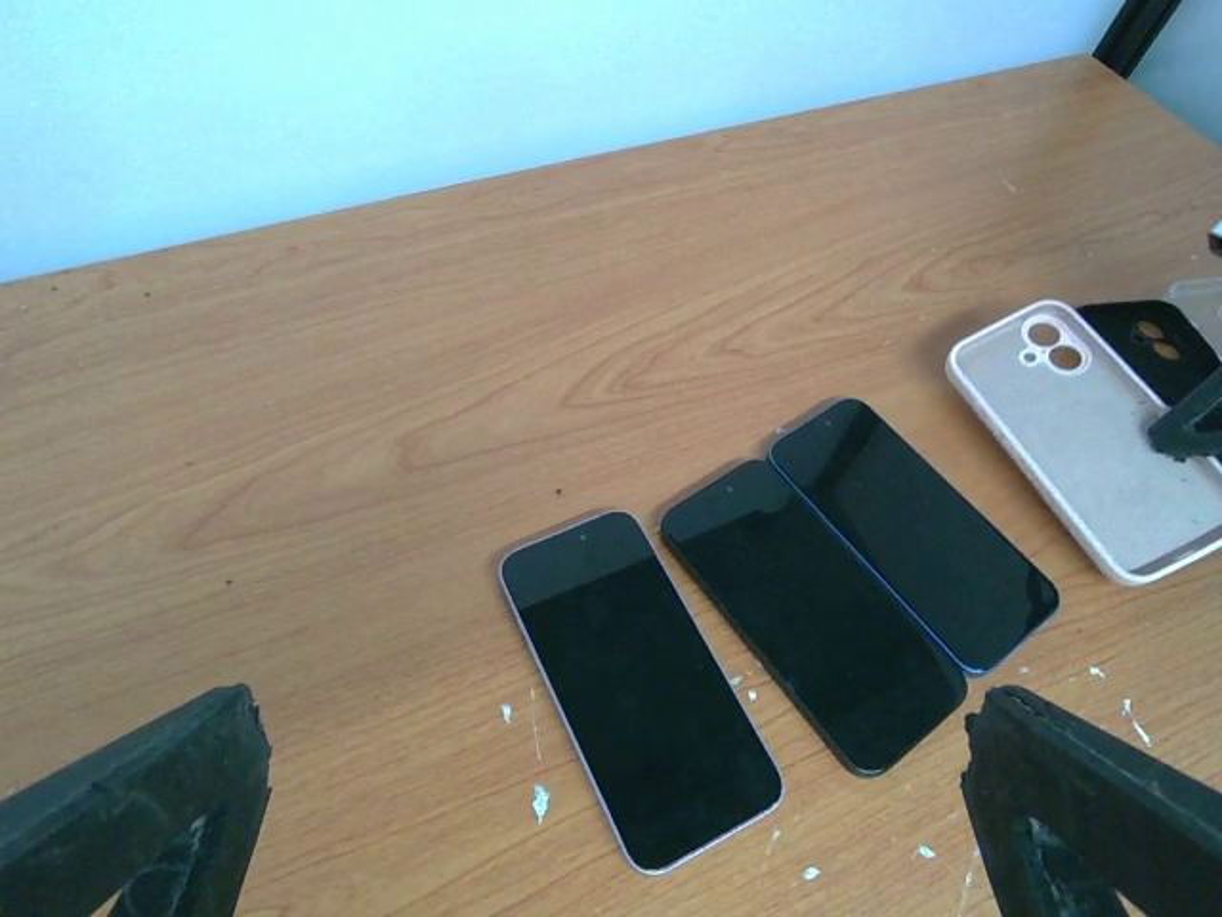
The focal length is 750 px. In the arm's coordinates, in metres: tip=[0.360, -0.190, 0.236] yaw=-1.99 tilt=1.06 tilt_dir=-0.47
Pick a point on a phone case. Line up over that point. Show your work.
Phone case: at (1058, 400)
Spot straight below the gripper: (561, 902)
Error right in the image: about 0.256 m
Error up in the image: about 0.231 m
Image right, in the arm's axes = (cos(yaw), sin(yaw)) = (cos(-1.99), sin(-1.99)) = (-0.407, -0.913)
Image up, in the arm's axes = (-sin(yaw), cos(yaw)) = (0.913, -0.407)
Move = error right * image right + error up * image up = 0.256 * (-0.407, -0.913) + 0.231 * (0.913, -0.407) = (0.107, -0.328) m
Target = tip + move = (0.360, -0.190) + (0.107, -0.328) = (0.467, -0.518) m
Distance to move = sqrt(0.107^2 + (-0.328)^2) = 0.345 m
Already lined up (within 0.02 m)? 0.345 >= 0.02, so no
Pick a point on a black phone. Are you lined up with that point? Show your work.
Black phone: at (957, 572)
Spot straight below the gripper: (561, 902)
Error right in the image: about 0.184 m
Error up in the image: about 0.139 m
Image right, in the arm's axes = (cos(yaw), sin(yaw)) = (cos(-1.99), sin(-1.99)) = (-0.407, -0.913)
Image up, in the arm's axes = (-sin(yaw), cos(yaw)) = (0.913, -0.407)
Move = error right * image right + error up * image up = 0.184 * (-0.407, -0.913) + 0.139 * (0.913, -0.407) = (0.052, -0.225) m
Target = tip + move = (0.360, -0.190) + (0.052, -0.225) = (0.412, -0.415) m
Distance to move = sqrt(0.052^2 + (-0.225)^2) = 0.231 m
Lined up (within 0.02 m)? 0.231 >= 0.02, so no
